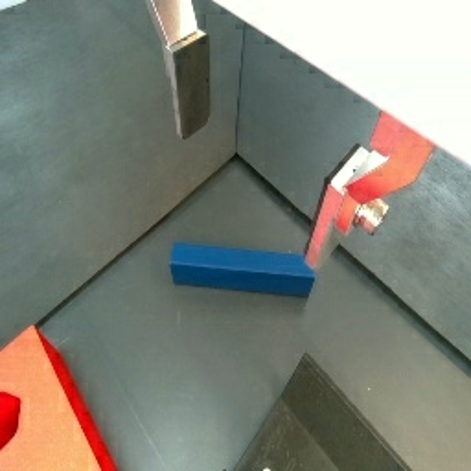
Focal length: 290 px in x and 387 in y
What's the range from the camera to the blue bar (centimeters)? Format: JSON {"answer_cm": 29.6}
What's the span of the blue bar along its longest direction (centimeters)? Format: JSON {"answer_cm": 14.6}
